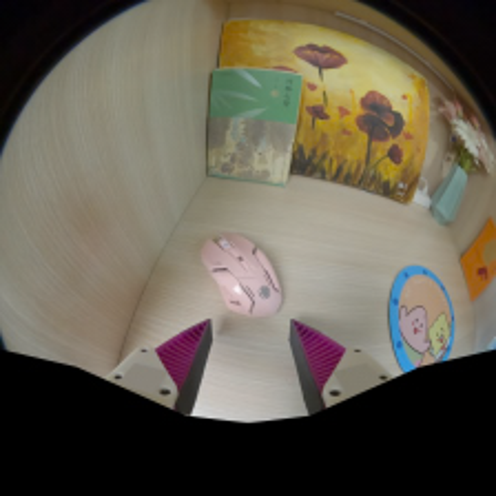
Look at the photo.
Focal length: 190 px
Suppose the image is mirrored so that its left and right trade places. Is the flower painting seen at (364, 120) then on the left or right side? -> left
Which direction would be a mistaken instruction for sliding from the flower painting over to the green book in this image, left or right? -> right
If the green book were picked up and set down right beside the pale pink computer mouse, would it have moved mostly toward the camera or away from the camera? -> toward the camera
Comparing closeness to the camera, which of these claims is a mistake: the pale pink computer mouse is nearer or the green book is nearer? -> the green book is nearer
